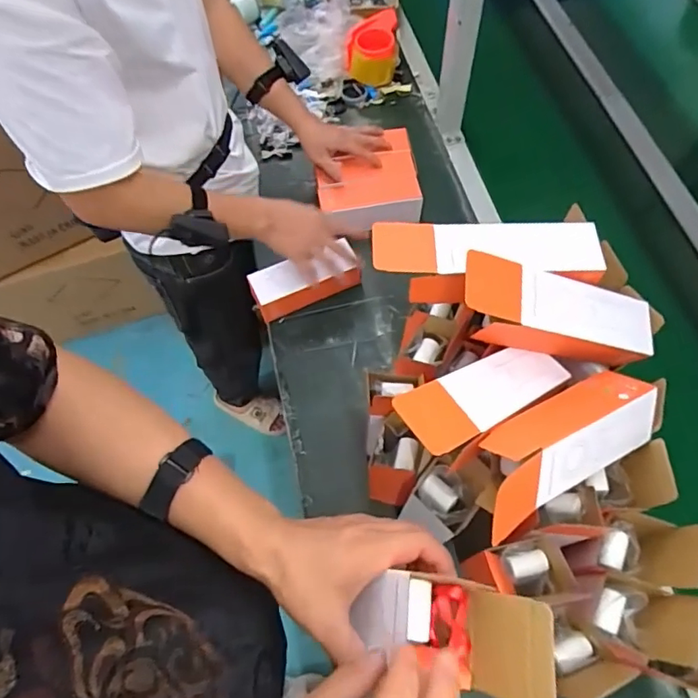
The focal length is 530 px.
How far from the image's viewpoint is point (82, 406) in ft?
1.34

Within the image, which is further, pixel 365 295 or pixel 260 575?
pixel 365 295

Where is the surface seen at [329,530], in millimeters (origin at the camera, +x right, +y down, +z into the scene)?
(-15, 144, 417)

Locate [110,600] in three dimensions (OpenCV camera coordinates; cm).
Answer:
(-13.9, 14.7, 30.7)

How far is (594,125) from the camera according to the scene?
114.5 centimetres

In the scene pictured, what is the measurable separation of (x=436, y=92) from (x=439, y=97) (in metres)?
0.02

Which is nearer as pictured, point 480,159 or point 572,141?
point 572,141

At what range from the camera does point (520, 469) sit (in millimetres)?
419

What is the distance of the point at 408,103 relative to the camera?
110.1 centimetres

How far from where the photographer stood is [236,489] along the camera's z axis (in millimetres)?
432

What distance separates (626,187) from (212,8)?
93.3cm

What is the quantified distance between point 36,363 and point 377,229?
35.2cm

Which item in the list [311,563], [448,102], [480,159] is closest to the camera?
[311,563]

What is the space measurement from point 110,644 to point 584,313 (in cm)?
49.1

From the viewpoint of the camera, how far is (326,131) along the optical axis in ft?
2.99

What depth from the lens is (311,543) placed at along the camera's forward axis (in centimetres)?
41.0

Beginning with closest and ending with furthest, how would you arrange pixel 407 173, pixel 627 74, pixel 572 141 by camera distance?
pixel 407 173, pixel 572 141, pixel 627 74

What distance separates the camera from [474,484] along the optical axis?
53.5cm

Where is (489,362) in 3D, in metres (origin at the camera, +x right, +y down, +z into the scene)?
(0.143, 0.014, 0.537)

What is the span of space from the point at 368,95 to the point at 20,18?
0.74 metres

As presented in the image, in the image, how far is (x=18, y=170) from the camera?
3.908 ft

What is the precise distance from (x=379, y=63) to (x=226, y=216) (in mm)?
595

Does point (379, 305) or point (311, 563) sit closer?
point (311, 563)
